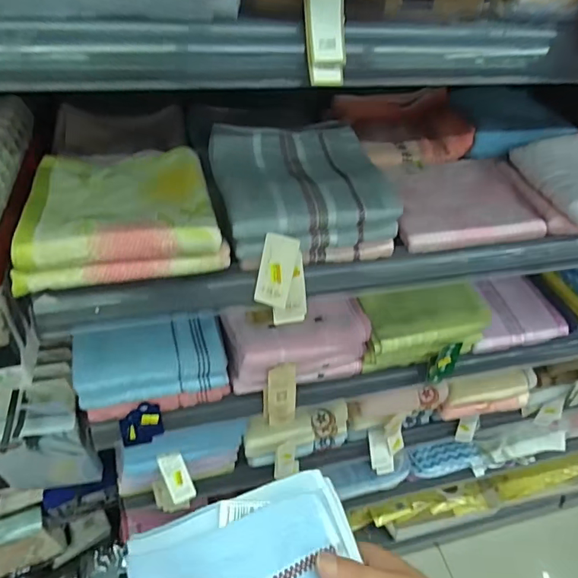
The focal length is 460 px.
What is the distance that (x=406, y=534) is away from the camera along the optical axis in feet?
4.496

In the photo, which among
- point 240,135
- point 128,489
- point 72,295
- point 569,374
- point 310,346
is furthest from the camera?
point 569,374

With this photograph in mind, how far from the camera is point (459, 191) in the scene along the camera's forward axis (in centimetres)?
61.5

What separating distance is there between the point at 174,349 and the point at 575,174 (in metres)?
0.558

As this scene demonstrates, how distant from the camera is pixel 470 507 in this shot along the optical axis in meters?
1.448

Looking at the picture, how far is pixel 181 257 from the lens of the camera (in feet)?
1.461

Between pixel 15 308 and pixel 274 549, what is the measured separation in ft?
1.192

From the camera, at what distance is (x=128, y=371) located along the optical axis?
1.856 feet

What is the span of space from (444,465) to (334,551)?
0.964 m

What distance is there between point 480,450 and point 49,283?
1.129 metres

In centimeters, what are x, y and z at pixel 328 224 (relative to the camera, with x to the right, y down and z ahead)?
(4.1, -6.6, 47.7)

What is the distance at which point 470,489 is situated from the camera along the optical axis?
1454 millimetres

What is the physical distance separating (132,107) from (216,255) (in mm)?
347

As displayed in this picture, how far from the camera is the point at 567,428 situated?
1.235 meters

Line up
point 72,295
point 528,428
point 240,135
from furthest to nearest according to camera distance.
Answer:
point 528,428 > point 240,135 > point 72,295

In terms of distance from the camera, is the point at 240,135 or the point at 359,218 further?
the point at 240,135

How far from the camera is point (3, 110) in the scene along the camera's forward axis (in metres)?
0.541

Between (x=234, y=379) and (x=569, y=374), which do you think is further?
(x=569, y=374)

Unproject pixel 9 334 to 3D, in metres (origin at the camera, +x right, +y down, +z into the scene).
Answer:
(-0.279, 0.045, 0.461)

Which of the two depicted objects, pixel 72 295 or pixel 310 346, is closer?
pixel 72 295

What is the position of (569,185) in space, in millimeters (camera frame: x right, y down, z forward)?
(352, -130, 581)

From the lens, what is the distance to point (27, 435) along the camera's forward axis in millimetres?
585

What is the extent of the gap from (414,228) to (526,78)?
189 mm
